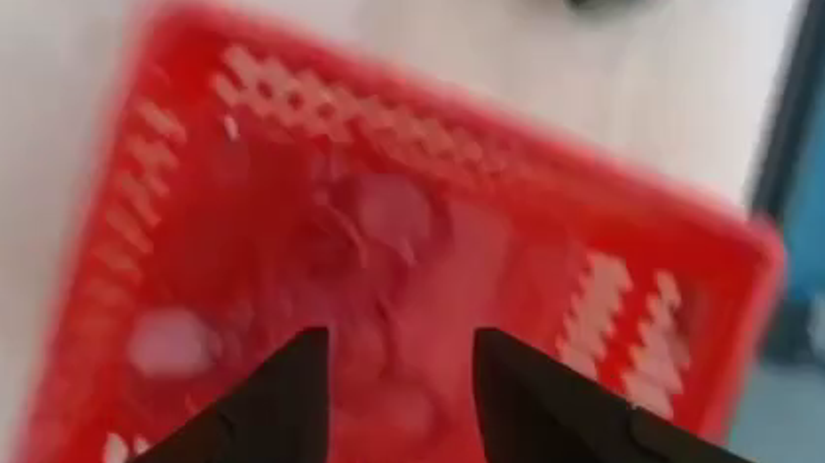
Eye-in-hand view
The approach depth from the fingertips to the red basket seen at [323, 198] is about 6.9 cm.
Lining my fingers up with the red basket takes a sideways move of 1.7 cm to the left.
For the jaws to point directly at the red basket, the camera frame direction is up.
